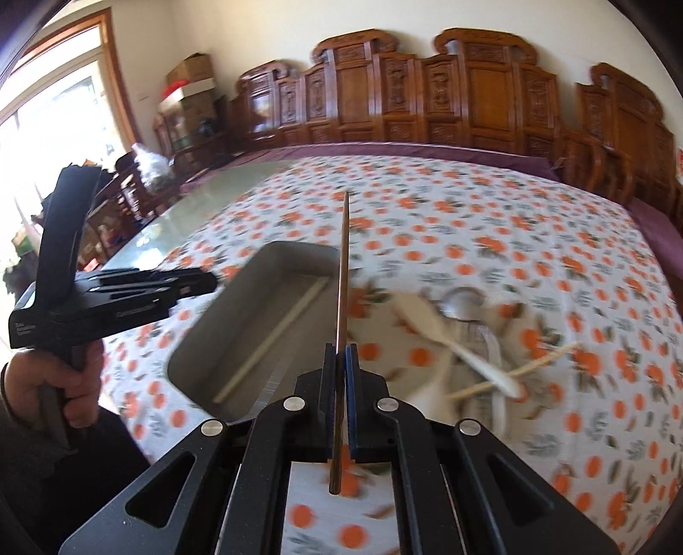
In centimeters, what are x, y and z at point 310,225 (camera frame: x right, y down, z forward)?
(-5.1, -10.9, 44.3)

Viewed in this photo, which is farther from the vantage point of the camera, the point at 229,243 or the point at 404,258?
the point at 229,243

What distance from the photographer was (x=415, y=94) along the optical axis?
1.00 metres

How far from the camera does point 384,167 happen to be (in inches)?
23.46

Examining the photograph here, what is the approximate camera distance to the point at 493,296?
0.867ft

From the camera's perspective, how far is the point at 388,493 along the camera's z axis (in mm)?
151

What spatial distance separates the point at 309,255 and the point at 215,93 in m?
2.23

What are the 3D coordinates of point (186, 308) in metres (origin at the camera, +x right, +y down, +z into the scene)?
(-0.230, 0.030, 0.345)

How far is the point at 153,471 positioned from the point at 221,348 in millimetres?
246

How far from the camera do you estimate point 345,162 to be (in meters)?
0.67

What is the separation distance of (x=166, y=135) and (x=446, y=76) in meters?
1.91

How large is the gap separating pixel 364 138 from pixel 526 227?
3.856ft

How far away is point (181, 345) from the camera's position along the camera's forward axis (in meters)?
0.23

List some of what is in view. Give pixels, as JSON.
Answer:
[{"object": "dark chopstick", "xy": [342, 273]}]

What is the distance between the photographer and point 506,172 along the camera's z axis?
50.4 cm

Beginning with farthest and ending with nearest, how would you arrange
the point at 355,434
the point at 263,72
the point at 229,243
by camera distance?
the point at 263,72 → the point at 229,243 → the point at 355,434

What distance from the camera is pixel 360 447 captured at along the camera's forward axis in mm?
66

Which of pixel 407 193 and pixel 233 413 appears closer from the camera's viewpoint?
pixel 233 413
